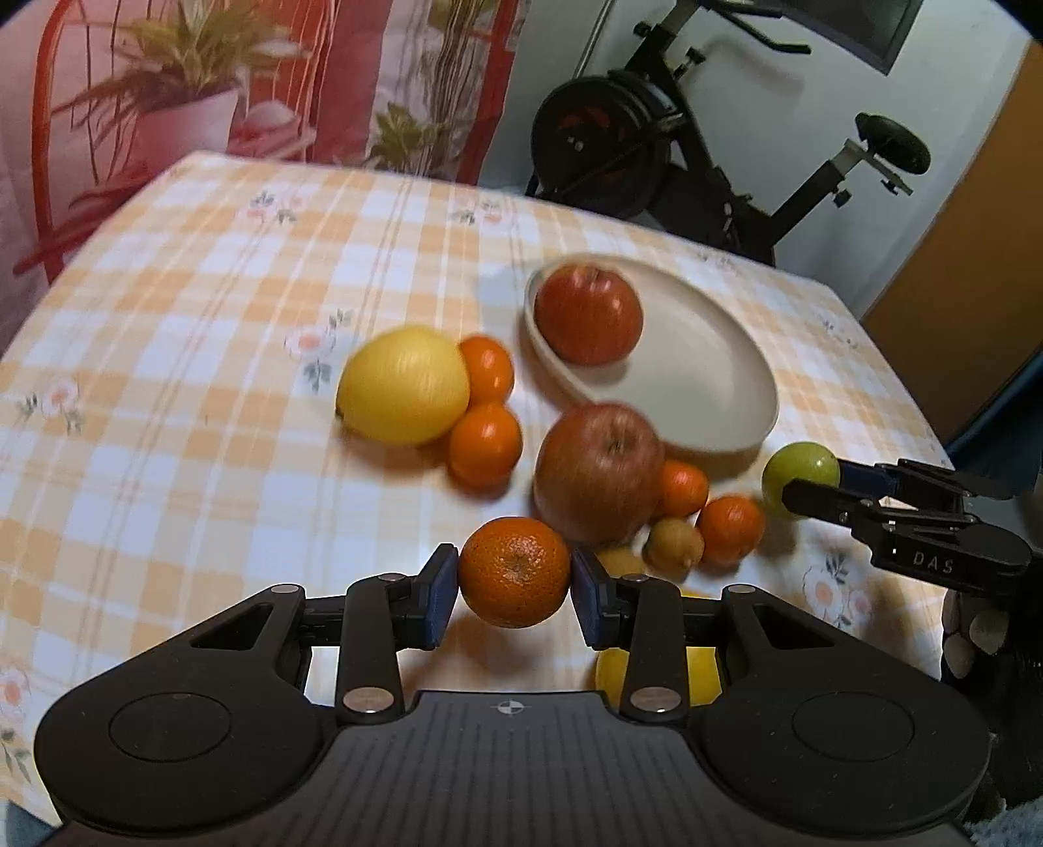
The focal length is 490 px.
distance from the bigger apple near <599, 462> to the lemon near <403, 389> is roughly 9.0 centimeters
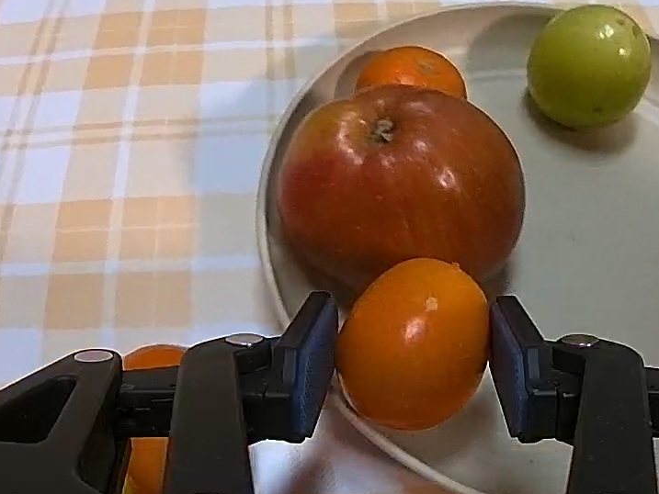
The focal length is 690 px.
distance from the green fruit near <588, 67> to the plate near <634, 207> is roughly 5.3 centimeters
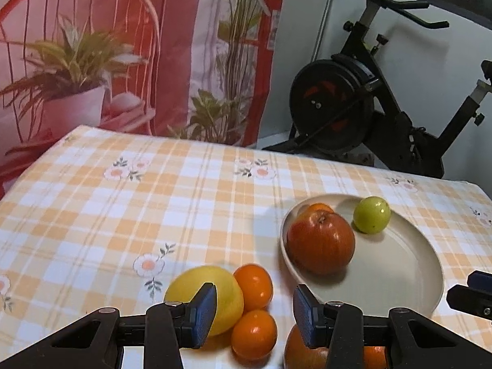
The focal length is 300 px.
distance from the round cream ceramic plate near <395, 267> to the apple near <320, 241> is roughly 12.0 centimeters
